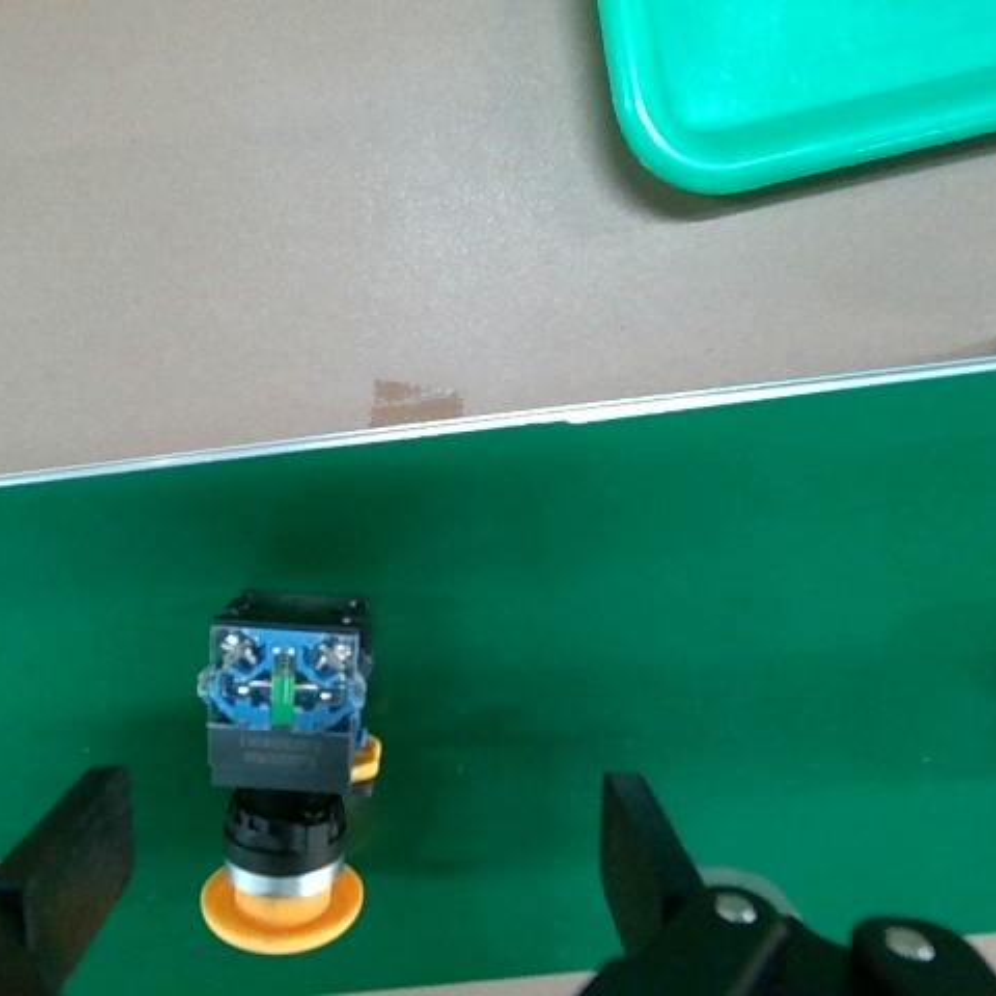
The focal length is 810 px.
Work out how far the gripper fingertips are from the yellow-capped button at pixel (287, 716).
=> 0.025 m.
